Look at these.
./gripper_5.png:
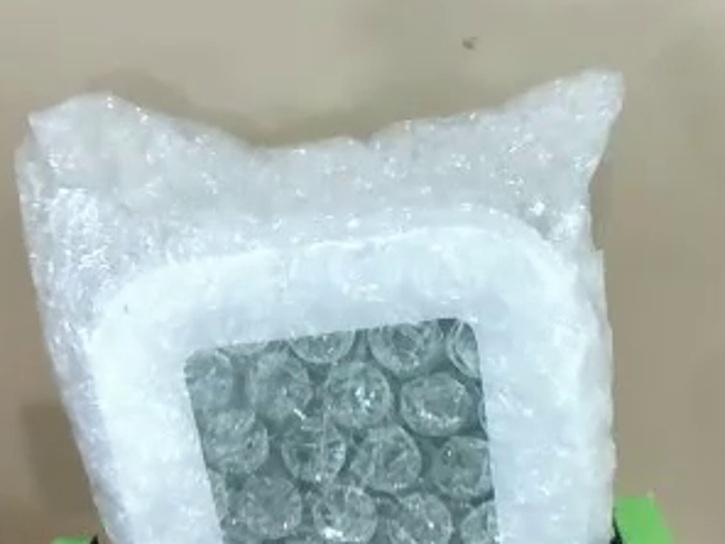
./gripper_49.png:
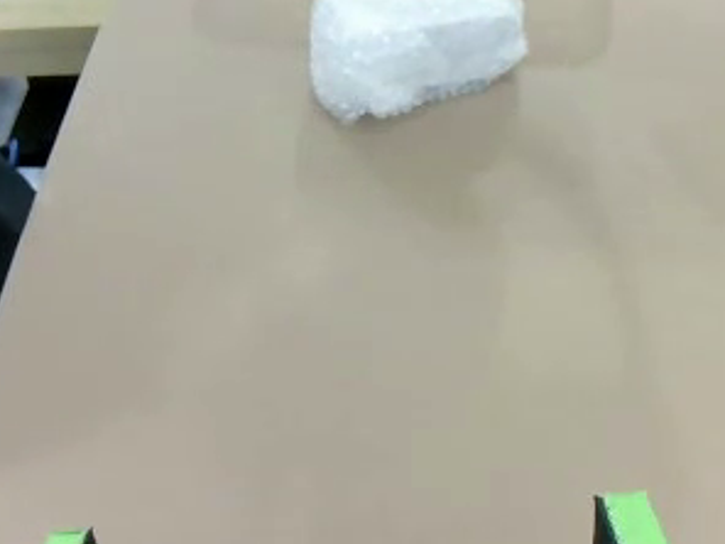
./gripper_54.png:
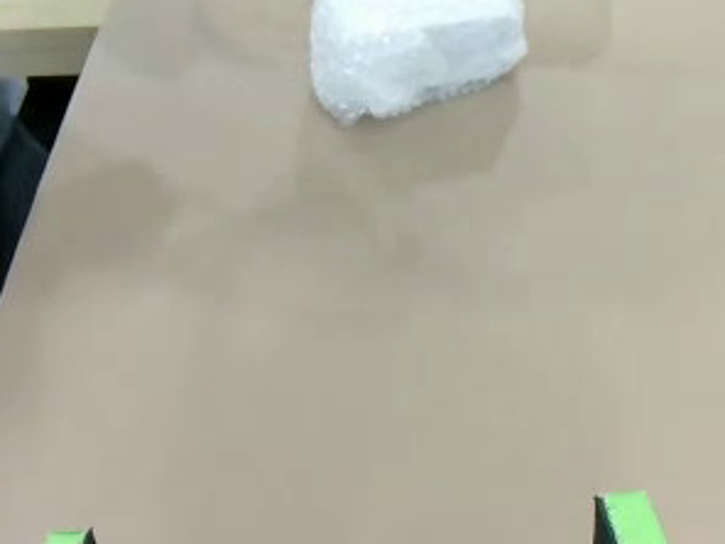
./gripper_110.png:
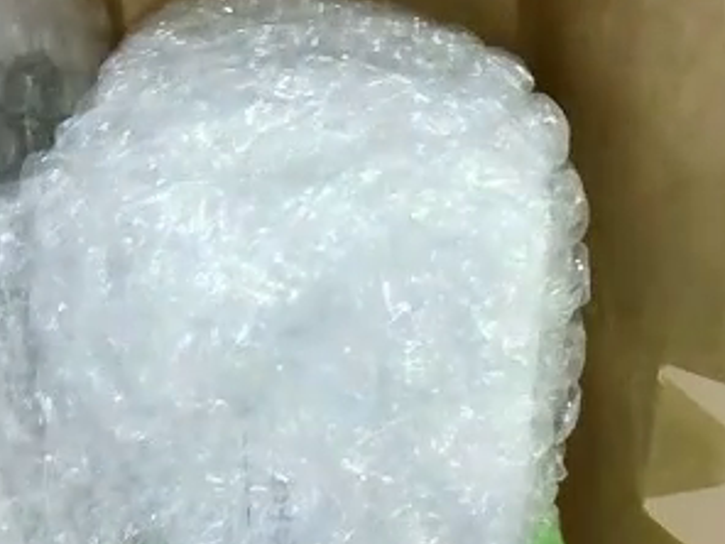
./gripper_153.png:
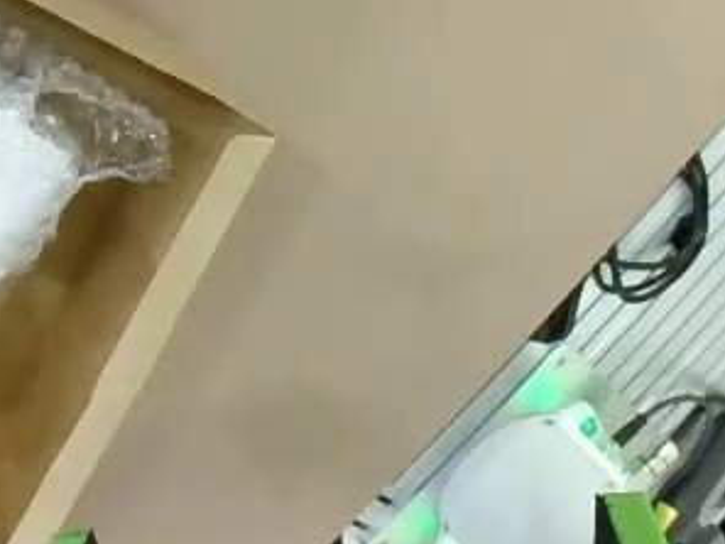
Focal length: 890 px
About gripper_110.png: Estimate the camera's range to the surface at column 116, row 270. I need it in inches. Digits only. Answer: 4.2
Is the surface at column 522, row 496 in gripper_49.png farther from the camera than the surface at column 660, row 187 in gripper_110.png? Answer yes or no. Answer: yes
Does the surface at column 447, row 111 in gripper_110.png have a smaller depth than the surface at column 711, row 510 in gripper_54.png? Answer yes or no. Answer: yes
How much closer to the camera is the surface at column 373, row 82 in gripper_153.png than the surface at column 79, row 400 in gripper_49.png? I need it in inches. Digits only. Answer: 7.5
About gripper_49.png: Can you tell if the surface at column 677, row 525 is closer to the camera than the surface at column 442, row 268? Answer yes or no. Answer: yes
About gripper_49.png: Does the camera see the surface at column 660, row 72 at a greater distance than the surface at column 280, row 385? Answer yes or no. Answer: yes
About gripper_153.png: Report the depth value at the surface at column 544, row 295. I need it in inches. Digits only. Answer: 18.2
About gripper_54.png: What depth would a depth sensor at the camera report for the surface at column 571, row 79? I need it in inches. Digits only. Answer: 25.7
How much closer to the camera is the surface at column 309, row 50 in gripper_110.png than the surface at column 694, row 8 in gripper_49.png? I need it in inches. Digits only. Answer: 22.5
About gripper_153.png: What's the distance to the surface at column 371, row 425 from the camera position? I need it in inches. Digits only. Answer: 17.9
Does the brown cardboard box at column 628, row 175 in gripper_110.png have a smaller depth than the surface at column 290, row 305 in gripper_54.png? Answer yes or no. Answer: yes
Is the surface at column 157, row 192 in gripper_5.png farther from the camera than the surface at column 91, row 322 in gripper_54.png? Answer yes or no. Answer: no
